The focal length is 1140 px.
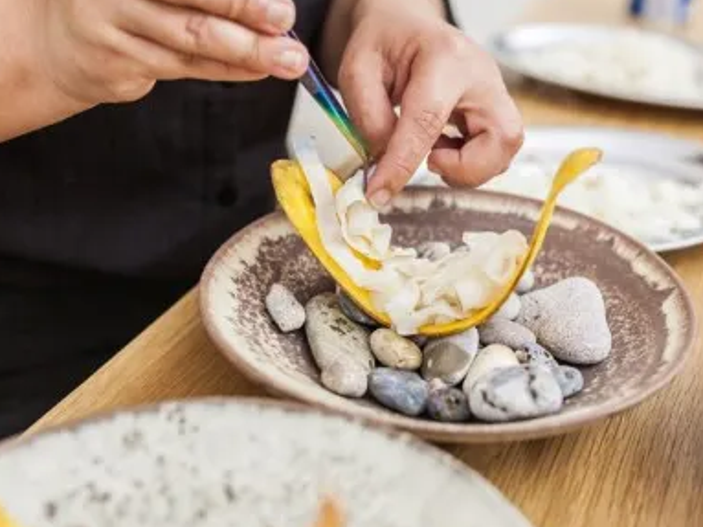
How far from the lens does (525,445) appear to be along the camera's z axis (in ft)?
1.71

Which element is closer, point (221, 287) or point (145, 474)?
point (145, 474)

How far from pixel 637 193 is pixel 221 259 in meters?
0.36

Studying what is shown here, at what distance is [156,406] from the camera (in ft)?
1.39

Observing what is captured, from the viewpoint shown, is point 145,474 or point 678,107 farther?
point 678,107

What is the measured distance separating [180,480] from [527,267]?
229 millimetres

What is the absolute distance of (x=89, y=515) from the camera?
0.39 metres

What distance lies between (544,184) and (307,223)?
267mm

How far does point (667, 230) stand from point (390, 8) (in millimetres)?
242

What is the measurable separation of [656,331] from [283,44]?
227 millimetres

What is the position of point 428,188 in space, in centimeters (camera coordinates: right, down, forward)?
(5, -5, 68)

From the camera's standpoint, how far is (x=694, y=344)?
0.58 m

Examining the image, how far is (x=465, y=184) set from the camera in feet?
2.22

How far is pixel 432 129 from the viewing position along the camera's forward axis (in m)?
0.63

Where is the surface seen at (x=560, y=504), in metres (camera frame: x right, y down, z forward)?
(0.09, 0.10, 0.49)

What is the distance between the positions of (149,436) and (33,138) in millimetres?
440

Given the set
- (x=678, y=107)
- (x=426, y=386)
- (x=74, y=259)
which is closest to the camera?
(x=426, y=386)

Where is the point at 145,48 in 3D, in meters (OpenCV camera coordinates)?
(-0.09, -0.10, 0.52)

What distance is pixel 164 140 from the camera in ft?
2.76

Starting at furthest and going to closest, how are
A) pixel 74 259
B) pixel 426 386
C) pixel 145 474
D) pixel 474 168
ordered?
pixel 74 259 → pixel 474 168 → pixel 426 386 → pixel 145 474

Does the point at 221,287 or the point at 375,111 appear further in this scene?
the point at 375,111

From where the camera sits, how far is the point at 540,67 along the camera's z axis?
1.11 metres

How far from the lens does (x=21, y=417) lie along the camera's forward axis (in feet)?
2.79
